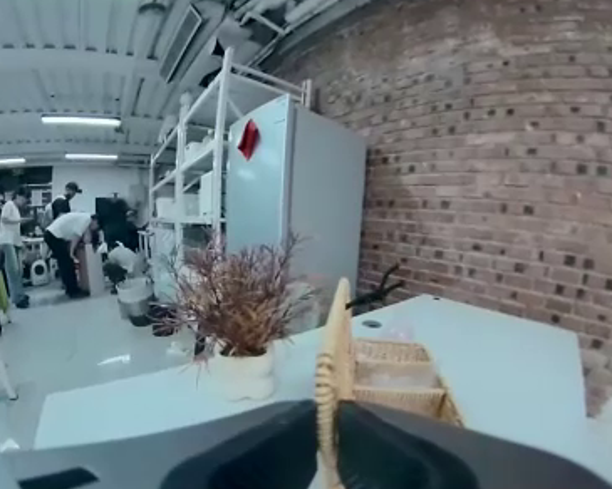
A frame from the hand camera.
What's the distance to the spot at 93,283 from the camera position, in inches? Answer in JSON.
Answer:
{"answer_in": 121.5}
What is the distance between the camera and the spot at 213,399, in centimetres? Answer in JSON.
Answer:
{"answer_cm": 34.9}
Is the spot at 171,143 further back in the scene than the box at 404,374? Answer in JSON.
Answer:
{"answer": true}
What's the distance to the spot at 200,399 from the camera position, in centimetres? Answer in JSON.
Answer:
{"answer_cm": 34.8}
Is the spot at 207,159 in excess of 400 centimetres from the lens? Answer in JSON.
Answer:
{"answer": false}
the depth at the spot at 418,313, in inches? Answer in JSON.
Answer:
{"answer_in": 30.3}
